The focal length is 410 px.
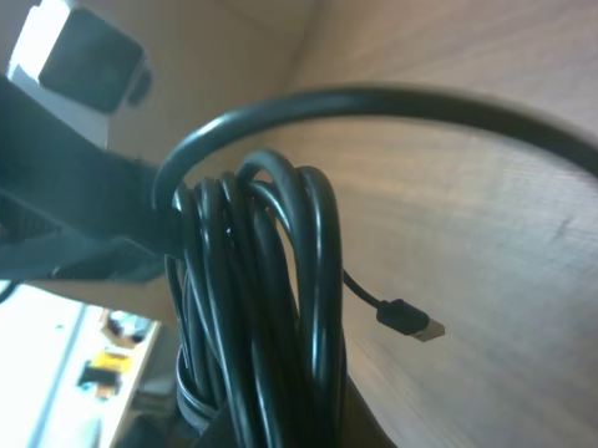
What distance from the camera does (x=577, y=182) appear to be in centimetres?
22.5

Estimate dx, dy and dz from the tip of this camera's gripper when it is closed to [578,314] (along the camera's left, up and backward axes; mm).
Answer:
(-141, -11, -107)

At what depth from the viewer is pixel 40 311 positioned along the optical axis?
271.4cm

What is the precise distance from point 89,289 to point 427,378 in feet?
2.587

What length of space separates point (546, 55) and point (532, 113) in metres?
0.046

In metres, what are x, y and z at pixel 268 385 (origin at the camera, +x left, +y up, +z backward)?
(0.006, -0.029, -0.074)

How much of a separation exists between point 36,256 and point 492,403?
0.238m

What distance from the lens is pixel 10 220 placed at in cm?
15.9

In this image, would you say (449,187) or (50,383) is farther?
(50,383)

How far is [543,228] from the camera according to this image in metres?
0.234

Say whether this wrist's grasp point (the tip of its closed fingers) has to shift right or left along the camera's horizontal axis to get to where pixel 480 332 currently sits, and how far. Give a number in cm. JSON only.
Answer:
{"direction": "right", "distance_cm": 11.2}

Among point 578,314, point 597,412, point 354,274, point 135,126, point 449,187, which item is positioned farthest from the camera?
point 135,126

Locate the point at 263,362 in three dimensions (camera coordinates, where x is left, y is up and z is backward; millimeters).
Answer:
(7, -27, -78)

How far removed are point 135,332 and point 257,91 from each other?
1.627 m

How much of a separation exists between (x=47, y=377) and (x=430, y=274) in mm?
3235

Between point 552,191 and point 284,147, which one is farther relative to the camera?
point 284,147

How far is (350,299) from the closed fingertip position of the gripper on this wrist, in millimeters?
295

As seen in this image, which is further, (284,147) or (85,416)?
(85,416)

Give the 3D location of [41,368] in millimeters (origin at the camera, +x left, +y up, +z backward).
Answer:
(1762, -995, -2752)

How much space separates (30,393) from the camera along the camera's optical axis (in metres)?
2.750

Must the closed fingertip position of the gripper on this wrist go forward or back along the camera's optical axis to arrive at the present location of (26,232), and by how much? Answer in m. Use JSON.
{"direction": "forward", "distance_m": 0.062}

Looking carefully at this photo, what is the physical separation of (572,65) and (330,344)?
272 mm

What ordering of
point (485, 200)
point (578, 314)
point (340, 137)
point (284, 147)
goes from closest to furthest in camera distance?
point (578, 314) < point (485, 200) < point (340, 137) < point (284, 147)

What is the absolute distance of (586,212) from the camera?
215 mm

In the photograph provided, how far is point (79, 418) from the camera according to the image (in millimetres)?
2678

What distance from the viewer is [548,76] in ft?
0.876

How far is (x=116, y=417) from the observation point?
7.311ft
